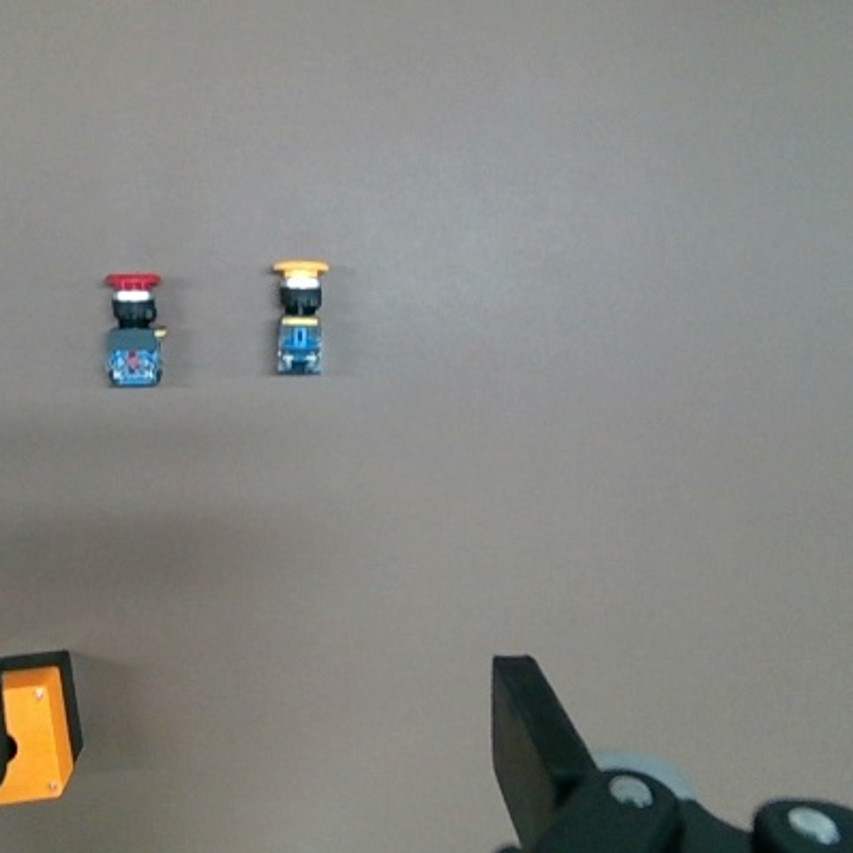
- How far must the jaws travel forward to reach the level of the orange-capped button at (298, 320)? Report lengths in m. Number only.
= 0.410
- how much do i slide the jaws over and up or down so they're lined up on the orange-capped button at (298, 320)
Report lengths in m. Number only. Use signs: + is right and up.
= [0.012, 0.048]
- Does the red-capped button at (133, 328) sit on the left-hand side of the gripper in this picture? True or false?
= True.
- Looking through the gripper camera, what's the vertical distance between the gripper's aim line and the red-capped button at (133, 328)? Report lengths in m. Number only. Use signs: + is up.
= 0.042
